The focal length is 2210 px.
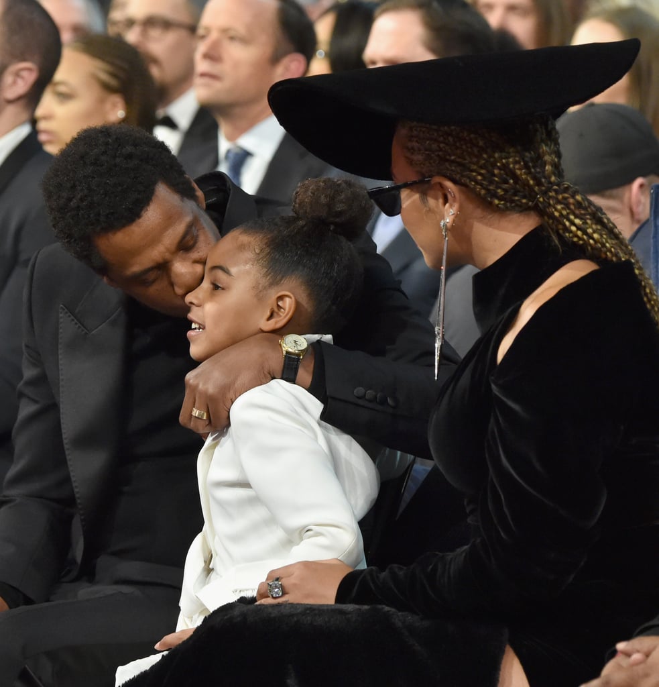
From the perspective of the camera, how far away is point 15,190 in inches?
324

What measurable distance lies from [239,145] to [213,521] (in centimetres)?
563

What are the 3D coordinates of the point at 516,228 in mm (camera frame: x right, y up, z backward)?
(309, 190, -3660)

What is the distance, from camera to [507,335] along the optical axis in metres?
3.41

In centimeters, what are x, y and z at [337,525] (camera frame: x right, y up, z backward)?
(1, -31, -380)

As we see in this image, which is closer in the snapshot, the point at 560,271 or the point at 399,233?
the point at 560,271

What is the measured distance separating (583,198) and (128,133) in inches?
61.2

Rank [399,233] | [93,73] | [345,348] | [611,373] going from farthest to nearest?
[93,73] → [399,233] → [345,348] → [611,373]

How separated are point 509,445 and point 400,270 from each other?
4.53m

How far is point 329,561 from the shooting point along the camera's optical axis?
3719 millimetres

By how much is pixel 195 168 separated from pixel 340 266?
5.62 m

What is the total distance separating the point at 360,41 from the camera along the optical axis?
9477mm

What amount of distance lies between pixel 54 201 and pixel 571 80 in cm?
155

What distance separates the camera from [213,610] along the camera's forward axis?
3773 millimetres

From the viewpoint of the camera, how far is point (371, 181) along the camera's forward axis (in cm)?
837

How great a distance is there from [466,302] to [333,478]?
9.53 ft

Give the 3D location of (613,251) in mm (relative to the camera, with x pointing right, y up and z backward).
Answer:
(453, 146, -3537)

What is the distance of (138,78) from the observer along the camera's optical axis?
972 centimetres

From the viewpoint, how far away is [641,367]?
329 cm

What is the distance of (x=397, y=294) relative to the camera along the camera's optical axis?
16.7 ft

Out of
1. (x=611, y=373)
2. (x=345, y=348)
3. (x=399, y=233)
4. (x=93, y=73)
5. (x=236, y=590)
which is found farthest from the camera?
(x=93, y=73)

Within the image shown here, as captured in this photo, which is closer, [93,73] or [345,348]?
[345,348]

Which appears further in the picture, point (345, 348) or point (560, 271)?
point (345, 348)
